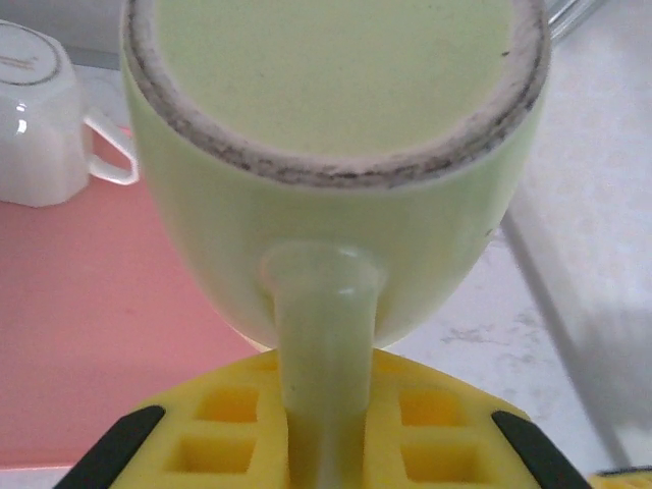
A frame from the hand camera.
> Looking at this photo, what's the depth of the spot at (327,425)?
6.1 centimeters
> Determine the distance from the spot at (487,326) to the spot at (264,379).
48.5 centimeters
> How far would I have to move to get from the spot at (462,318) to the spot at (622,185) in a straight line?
29.3 centimeters
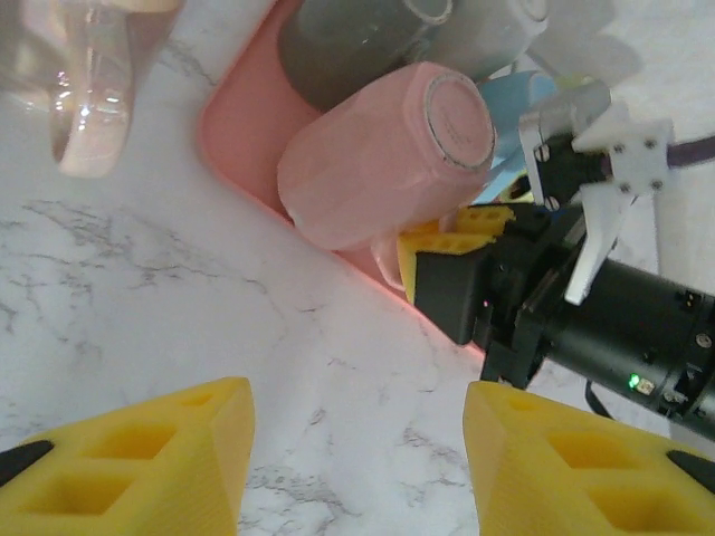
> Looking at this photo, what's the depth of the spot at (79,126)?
15.4 centimeters
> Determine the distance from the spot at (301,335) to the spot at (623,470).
24.4 centimeters
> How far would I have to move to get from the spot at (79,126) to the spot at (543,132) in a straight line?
16.8 centimeters
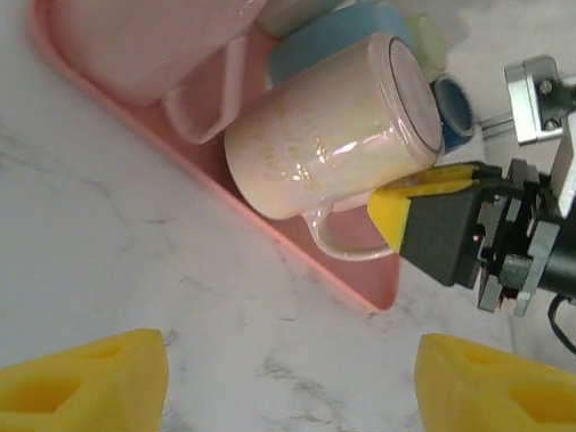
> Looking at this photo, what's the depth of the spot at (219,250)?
30.8 centimeters
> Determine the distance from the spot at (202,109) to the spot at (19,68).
10.0 centimeters
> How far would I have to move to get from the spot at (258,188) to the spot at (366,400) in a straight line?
22.7 centimeters
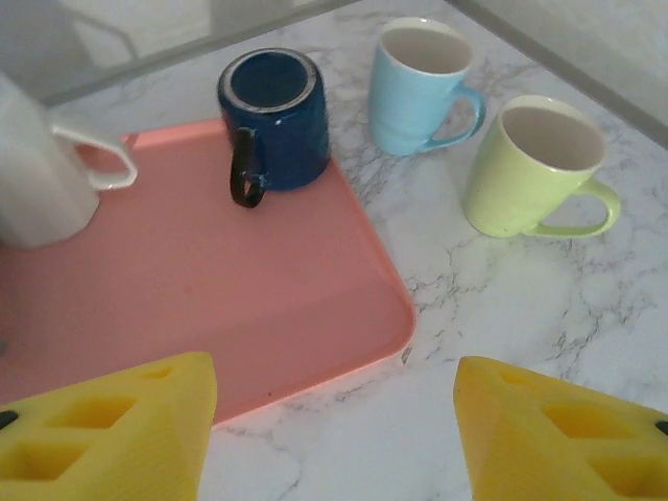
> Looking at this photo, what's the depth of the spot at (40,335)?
28.2 centimeters
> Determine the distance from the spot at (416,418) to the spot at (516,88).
41.6 centimeters
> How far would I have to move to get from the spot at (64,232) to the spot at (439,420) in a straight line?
31.6 centimeters
